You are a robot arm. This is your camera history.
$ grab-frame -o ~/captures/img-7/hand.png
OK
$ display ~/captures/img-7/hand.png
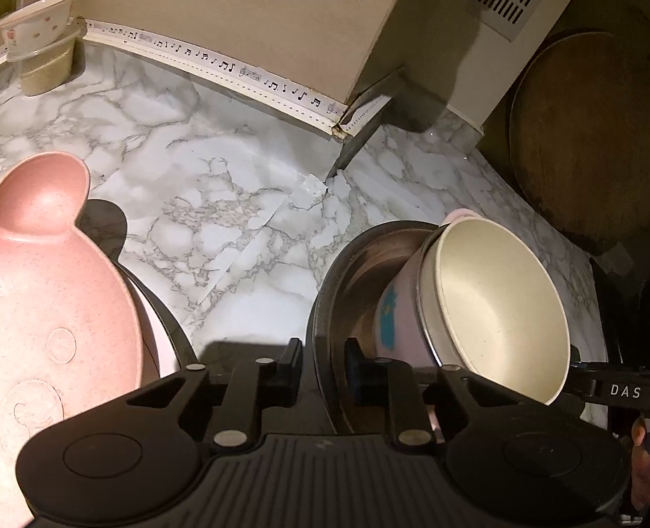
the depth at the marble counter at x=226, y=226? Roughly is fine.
225 mm.
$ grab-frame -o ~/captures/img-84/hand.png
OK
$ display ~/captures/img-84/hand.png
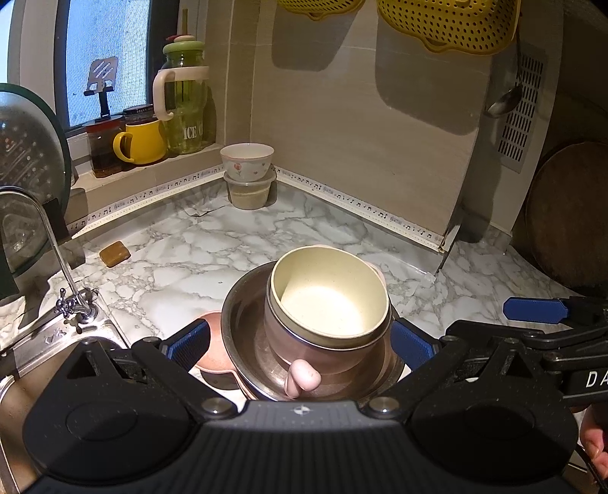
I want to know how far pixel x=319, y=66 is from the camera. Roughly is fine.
453 mm.
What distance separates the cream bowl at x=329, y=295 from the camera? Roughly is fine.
310 mm.
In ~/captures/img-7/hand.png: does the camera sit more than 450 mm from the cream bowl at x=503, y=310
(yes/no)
No.
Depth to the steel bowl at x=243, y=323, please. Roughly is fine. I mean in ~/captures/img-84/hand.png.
283 mm.
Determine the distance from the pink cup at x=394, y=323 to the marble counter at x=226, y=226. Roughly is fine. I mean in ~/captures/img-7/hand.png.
147 mm.
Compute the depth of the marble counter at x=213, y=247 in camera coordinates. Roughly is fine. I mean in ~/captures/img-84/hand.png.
492 mm.
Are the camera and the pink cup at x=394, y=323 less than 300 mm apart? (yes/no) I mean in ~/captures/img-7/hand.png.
Yes.
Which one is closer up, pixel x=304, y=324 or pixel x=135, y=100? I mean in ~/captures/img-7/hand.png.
Pixel x=304, y=324.
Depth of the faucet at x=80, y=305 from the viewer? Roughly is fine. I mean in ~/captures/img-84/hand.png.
331 mm.
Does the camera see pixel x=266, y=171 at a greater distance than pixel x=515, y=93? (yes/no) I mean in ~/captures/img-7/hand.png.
No.
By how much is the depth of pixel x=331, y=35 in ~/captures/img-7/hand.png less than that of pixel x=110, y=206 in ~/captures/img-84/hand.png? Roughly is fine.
245 mm.
